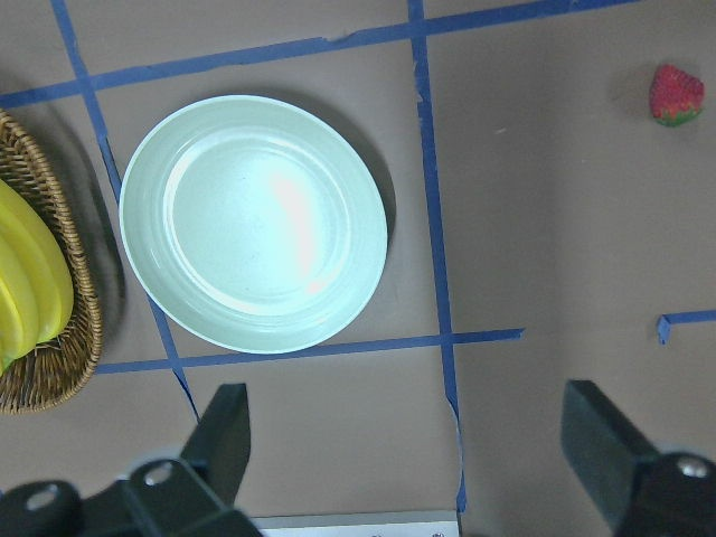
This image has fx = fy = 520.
Operator: Tell me how much farther the gripper must advance to line up with the pale mint plate at 252,215. Answer in centimeters.
Robot: 24.4
Operator: Give me the side offset to the pale mint plate at 252,215, measured from the fingertips. Answer in centimeters.
Robot: left 10.3
